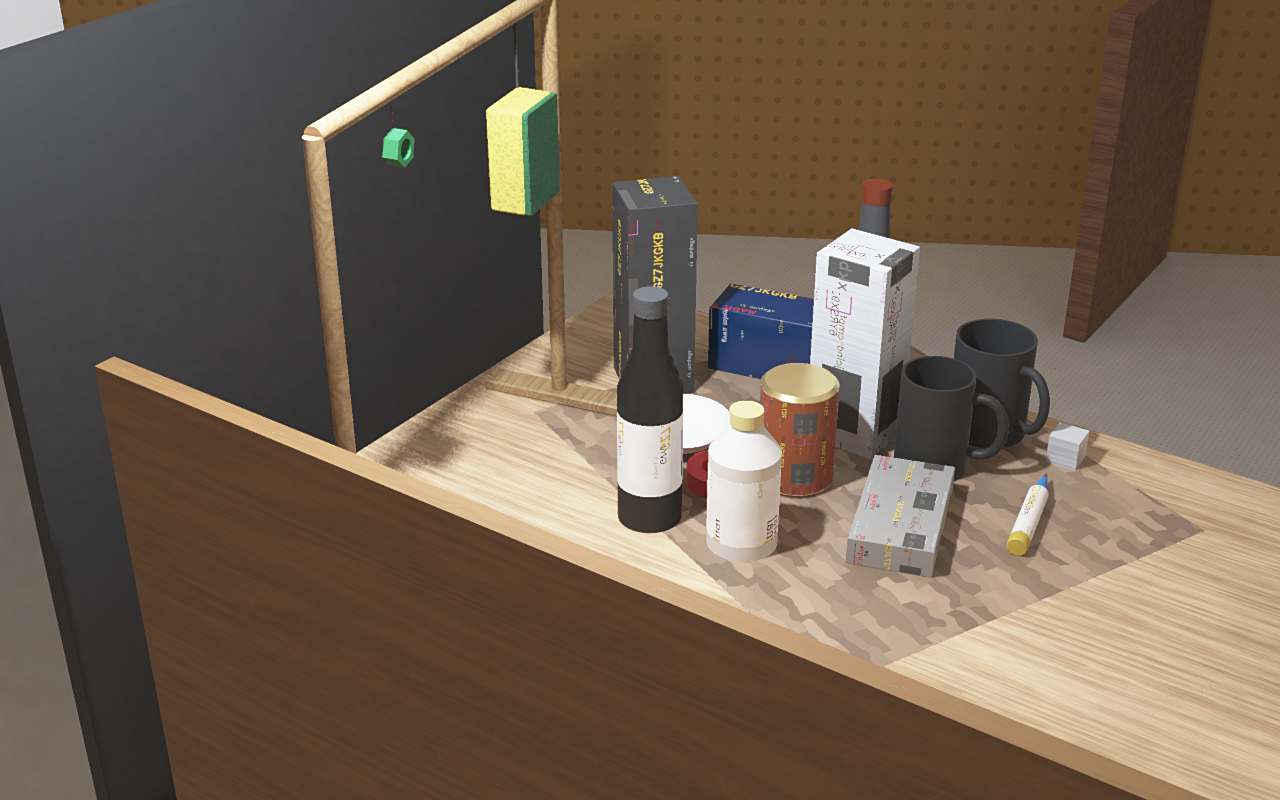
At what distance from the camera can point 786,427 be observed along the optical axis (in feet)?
4.997

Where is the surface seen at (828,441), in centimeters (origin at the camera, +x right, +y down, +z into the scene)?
(17.7, 3.9, 154.1)

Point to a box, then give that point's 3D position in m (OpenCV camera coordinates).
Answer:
(655, 261), at (0.016, -0.139, 1.648)

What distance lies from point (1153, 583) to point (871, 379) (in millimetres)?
322

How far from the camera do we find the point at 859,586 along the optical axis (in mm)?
1441

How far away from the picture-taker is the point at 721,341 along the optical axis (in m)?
1.759

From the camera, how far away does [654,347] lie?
143.0cm

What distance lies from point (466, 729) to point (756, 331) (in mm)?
637

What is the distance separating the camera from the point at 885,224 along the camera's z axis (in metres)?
1.643

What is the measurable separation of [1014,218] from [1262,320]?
0.668 metres

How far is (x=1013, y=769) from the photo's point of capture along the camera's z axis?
0.954 m

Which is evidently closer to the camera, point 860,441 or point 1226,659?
point 1226,659

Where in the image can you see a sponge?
(523, 151)

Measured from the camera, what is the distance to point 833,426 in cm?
154.0

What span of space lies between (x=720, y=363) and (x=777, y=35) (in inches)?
95.48

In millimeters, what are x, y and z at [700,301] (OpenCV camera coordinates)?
(147, -239, 3972)

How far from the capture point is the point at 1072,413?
351.1 cm

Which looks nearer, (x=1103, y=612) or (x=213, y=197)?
(x=1103, y=612)

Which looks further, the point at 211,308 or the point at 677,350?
the point at 677,350
